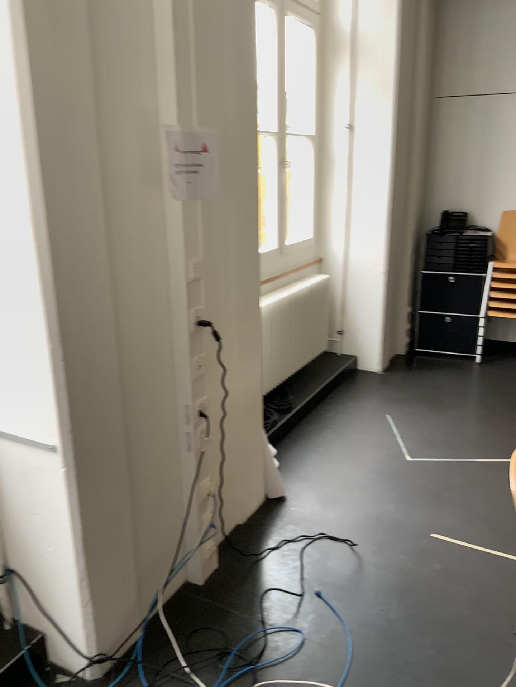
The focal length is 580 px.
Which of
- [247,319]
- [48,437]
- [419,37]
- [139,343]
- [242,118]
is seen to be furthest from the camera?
[419,37]

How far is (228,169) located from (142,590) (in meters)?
1.62

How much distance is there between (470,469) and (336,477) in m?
0.75

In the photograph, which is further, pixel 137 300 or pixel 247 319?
pixel 247 319

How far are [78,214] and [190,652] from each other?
1.50 metres

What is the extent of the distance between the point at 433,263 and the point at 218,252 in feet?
10.4

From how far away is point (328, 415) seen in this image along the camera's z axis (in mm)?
3832

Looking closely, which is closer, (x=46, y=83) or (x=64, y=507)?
(x=46, y=83)

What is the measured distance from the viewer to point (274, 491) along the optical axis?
2.93m

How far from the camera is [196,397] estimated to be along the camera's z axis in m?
2.26

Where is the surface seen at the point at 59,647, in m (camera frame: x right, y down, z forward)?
(-0.65, 1.02, 1.89)

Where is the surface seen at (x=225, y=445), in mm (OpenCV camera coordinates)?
(-140, 492, 2578)

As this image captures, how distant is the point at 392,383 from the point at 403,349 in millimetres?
687

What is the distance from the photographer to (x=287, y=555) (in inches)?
96.9

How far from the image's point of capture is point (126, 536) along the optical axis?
198 centimetres

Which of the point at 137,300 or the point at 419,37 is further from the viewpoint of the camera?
the point at 419,37

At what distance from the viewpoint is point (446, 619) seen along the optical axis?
2.11m

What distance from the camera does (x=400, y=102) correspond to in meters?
4.25

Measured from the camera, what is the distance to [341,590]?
2.26 metres

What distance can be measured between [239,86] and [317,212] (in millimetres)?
2287

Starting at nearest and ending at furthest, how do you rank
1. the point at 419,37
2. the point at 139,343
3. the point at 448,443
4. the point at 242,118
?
1. the point at 139,343
2. the point at 242,118
3. the point at 448,443
4. the point at 419,37

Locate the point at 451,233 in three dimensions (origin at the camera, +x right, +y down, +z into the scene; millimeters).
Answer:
(1672, -882, 4941)

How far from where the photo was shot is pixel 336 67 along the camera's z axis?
13.4 feet
